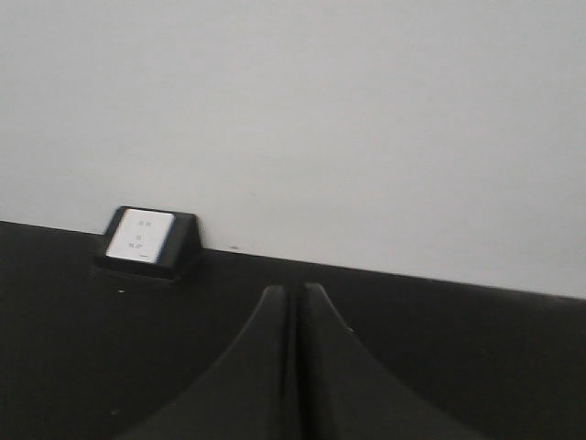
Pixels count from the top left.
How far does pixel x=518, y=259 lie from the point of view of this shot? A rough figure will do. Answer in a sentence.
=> Along the camera's viewing axis, pixel x=518, y=259 is 24 inches out.
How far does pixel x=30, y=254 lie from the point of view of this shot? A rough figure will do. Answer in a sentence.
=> Along the camera's viewing axis, pixel x=30, y=254 is 31 inches out.
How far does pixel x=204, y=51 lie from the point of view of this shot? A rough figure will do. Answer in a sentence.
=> Along the camera's viewing axis, pixel x=204, y=51 is 23 inches out.
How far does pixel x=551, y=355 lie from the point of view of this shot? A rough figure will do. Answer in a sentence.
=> Along the camera's viewing axis, pixel x=551, y=355 is 21 inches out.
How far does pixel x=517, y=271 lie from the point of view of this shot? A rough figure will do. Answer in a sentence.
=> Along the camera's viewing axis, pixel x=517, y=271 is 25 inches out.
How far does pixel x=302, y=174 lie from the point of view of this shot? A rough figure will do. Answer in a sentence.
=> Along the camera's viewing axis, pixel x=302, y=174 is 25 inches out.
